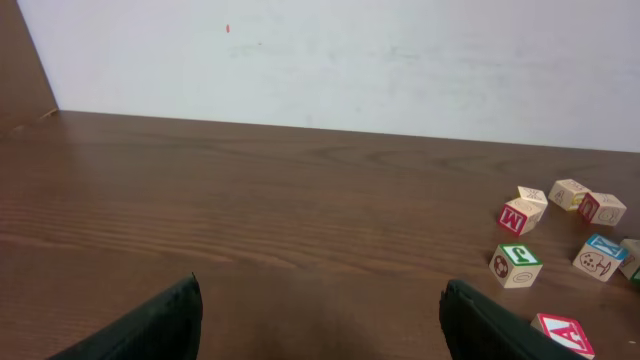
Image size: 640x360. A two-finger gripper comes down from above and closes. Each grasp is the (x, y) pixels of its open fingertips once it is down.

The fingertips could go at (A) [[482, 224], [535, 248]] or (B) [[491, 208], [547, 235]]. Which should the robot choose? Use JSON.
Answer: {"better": "B", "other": "misses"}

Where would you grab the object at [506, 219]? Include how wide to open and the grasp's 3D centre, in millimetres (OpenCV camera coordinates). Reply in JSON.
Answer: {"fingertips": [[499, 206], [548, 227]], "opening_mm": 57, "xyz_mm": [246, 44, 395]}

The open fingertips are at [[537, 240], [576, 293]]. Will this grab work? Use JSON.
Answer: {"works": false, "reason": "misses"}

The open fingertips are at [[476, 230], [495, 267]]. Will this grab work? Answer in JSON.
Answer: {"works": false, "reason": "finger_hits_object"}

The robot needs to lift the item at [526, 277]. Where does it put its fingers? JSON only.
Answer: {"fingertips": [[494, 246], [527, 302]]}

